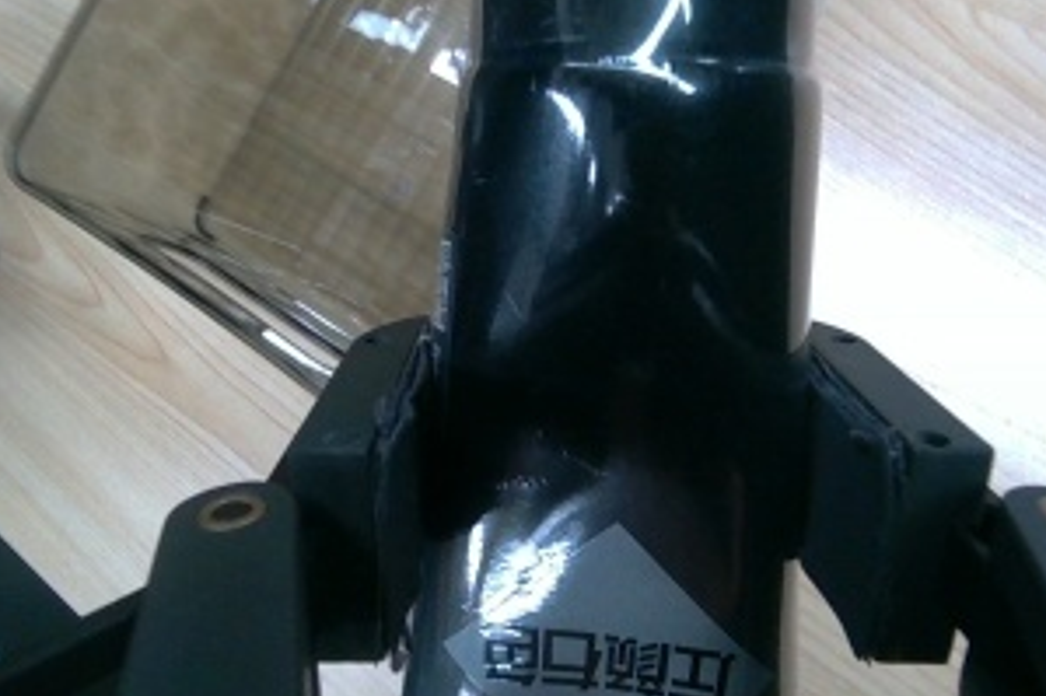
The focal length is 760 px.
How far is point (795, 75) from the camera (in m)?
0.078
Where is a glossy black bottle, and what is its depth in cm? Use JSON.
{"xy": [627, 253], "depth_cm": 7.7}
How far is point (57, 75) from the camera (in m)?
0.216
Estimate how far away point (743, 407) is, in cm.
8.0
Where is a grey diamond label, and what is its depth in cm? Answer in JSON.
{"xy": [613, 669], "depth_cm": 7.8}
